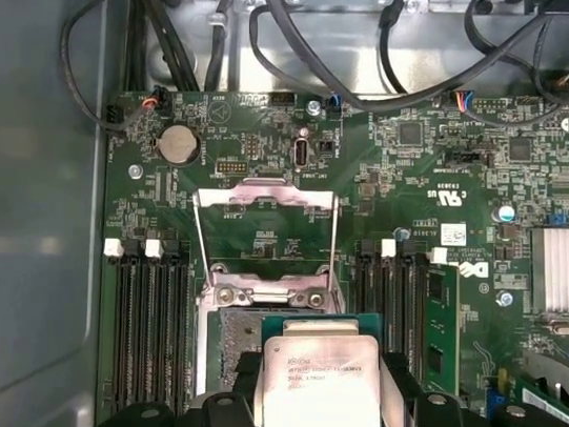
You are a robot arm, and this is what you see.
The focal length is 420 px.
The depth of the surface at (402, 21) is 9.3 in.
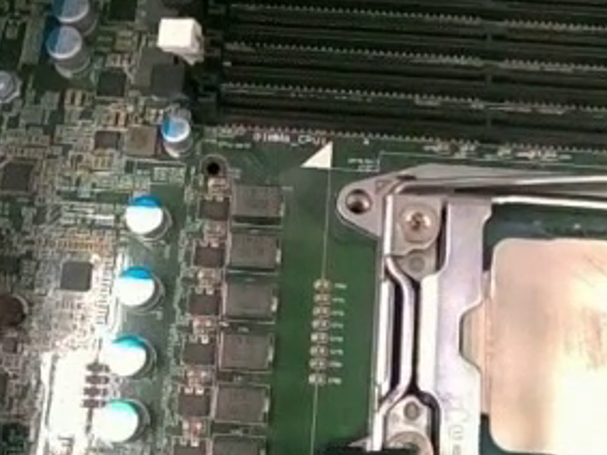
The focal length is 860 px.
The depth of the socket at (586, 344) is 6.7 in.
